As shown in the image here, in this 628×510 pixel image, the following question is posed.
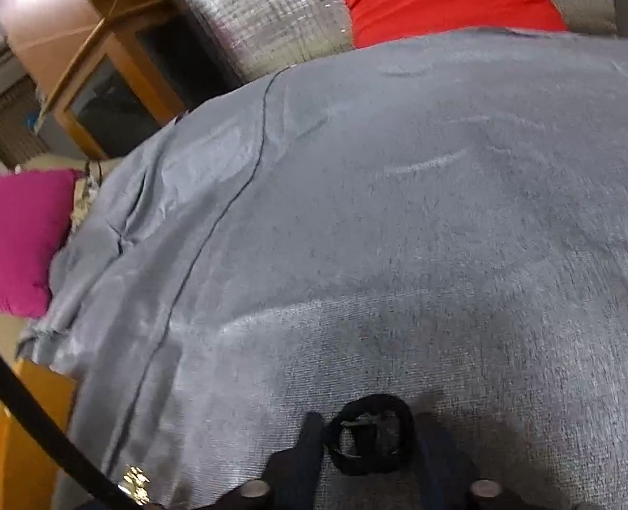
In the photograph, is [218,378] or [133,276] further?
[133,276]

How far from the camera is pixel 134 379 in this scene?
24.2 centimetres

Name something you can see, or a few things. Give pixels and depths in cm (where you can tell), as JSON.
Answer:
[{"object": "small black ring-shaped band", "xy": [371, 433]}, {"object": "cloth", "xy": [474, 241], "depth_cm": 16.1}]

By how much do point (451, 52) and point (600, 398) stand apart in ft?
1.59

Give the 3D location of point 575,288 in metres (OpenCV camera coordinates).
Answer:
(0.104, 0.008, 0.114)

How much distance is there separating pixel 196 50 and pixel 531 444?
108.4 centimetres

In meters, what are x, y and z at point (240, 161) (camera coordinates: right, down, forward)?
(-0.101, -0.129, 0.463)

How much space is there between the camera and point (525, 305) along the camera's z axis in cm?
12.2

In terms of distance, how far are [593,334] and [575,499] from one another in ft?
0.20

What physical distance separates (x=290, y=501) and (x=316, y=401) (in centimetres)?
7.7

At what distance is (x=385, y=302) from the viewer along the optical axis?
6.42 inches

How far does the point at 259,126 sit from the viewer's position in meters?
0.46

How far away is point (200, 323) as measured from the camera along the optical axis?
247 mm

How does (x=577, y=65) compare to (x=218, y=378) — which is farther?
(x=577, y=65)

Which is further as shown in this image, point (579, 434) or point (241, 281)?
point (241, 281)

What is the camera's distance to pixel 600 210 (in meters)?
0.13

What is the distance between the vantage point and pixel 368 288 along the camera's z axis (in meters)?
0.17

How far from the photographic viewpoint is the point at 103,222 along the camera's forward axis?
55.8 centimetres
